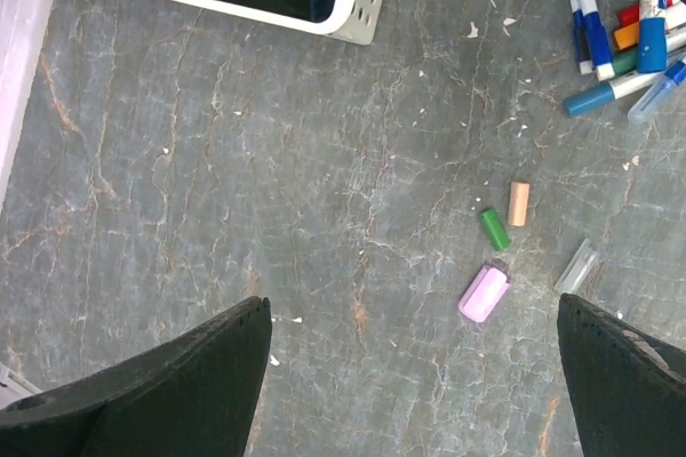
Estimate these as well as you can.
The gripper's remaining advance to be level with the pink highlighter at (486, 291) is 11.9 cm.
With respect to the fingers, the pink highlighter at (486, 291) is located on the right.
